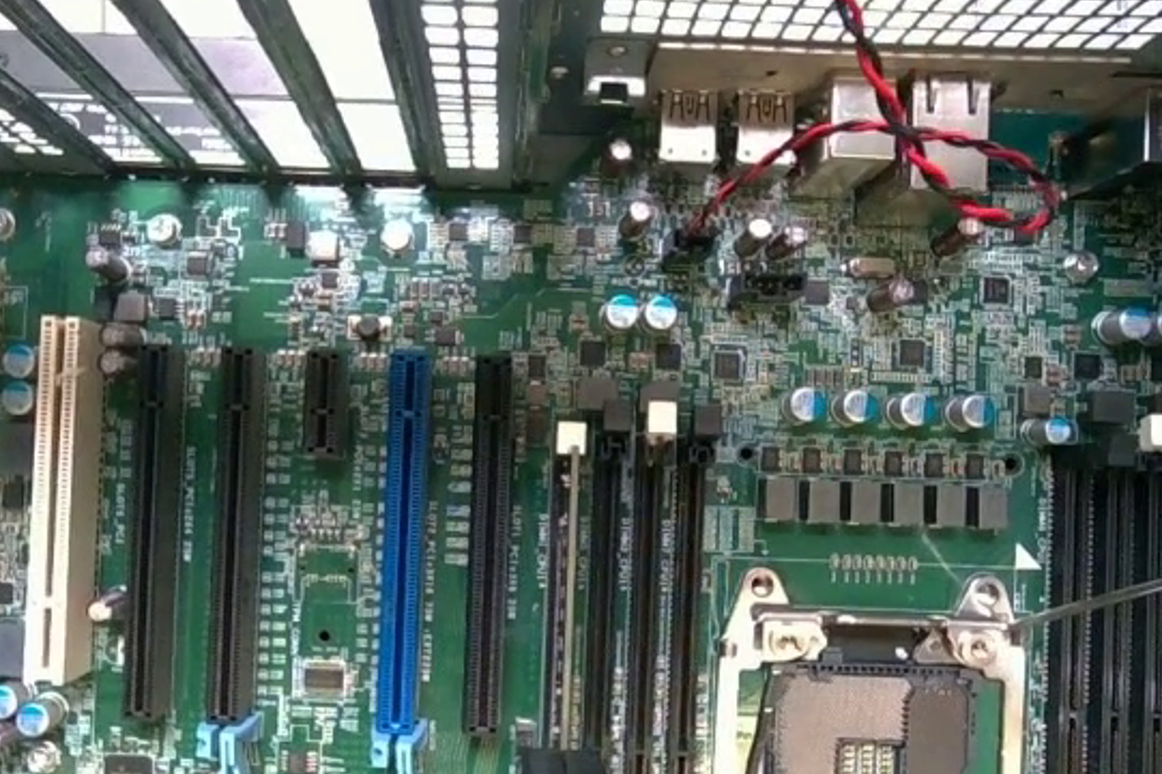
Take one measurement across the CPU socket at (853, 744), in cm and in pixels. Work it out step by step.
Real span ≈ 7.7 cm
Endpoints: (714, 741), (1023, 749)
Apparent span = √((1023 − 714)² + (749 − 741)²) = 309 px
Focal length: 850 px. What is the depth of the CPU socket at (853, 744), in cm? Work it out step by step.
Distance from the camera = focal length × real span / apparent span = 850 × 7.7 / 309 = 21.2 cm
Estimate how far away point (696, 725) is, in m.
0.21
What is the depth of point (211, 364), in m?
0.21
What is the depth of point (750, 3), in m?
0.16
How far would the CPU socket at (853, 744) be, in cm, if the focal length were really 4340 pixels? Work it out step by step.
Distance from the camera = focal length × real span / apparent span = 4340 × 7.7 / 309 = 108.1 cm
